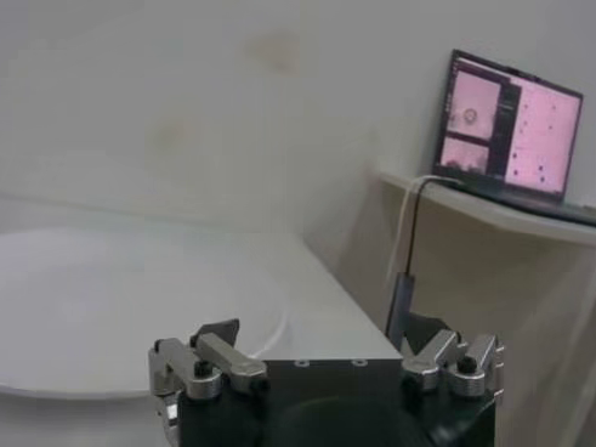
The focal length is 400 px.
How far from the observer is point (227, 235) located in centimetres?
70.1

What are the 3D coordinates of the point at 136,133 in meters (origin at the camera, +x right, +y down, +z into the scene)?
(-0.266, -0.149, 0.662)

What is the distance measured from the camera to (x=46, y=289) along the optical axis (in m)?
0.374

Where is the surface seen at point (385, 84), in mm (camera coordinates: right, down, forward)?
(166, -263, 759)

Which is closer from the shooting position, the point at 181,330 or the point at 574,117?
the point at 181,330

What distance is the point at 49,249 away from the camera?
17.04 inches

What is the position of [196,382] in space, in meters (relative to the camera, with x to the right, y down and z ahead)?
(-0.035, 0.055, 0.138)

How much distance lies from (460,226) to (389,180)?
218 millimetres

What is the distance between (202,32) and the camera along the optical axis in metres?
0.654

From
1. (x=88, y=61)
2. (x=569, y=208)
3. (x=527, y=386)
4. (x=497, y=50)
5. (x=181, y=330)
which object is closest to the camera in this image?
(x=181, y=330)

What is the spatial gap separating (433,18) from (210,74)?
43.4cm

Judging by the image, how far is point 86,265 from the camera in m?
0.438

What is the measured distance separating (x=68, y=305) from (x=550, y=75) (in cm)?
98.3

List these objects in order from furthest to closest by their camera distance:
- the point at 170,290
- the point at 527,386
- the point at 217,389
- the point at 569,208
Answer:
the point at 527,386 → the point at 569,208 → the point at 170,290 → the point at 217,389

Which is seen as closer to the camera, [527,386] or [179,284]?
[179,284]

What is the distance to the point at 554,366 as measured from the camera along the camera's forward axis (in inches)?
40.71

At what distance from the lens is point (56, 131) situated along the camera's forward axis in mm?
630

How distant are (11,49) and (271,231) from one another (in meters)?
0.489

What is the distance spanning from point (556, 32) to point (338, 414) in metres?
0.998

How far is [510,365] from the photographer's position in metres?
0.988

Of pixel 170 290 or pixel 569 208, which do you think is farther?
pixel 569 208

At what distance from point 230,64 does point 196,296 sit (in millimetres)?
426

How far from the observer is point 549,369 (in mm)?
1032
